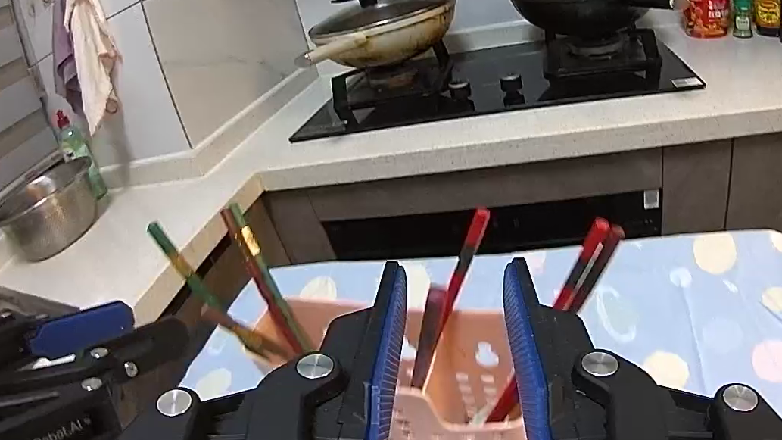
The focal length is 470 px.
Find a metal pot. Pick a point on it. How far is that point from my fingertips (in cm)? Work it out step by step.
Where the fingertips would meet: at (457, 289), depth: about 12.9 cm
Metal pot: at (376, 32), depth: about 83.9 cm
Forward = object depth - fingertip depth = 83.9 - 12.9 = 71.0 cm
Right of the fingertips: about -14.4 cm
Down from the fingertips: about -27.2 cm
Total distance = sqrt(forward^2 + right^2 + down^2) = sqrt(71.0^2 + (-14.4)^2 + (-27.2)^2) = 77.4 cm
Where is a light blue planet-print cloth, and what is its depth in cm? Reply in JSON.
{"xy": [713, 309], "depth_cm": 38.7}
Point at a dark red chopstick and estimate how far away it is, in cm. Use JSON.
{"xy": [435, 316], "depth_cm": 27.7}
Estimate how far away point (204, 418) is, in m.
0.065
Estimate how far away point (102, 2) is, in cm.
67.3
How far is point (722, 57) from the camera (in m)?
0.814
